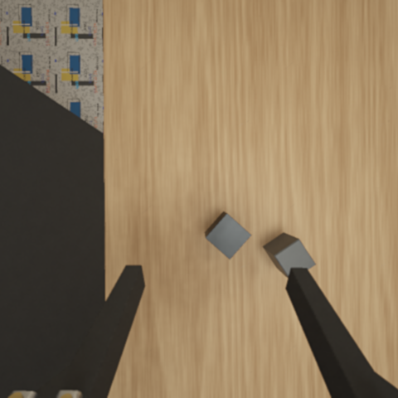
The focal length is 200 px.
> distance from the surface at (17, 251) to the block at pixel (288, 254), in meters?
Approximately 0.568 m.
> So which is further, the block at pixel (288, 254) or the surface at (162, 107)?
The surface at (162, 107), it's more distant.
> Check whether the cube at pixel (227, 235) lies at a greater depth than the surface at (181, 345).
Nope
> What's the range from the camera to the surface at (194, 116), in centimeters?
About 23.5 cm from the camera.
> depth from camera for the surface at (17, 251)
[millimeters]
I'd say 459 mm.
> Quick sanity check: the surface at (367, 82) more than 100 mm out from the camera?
Yep
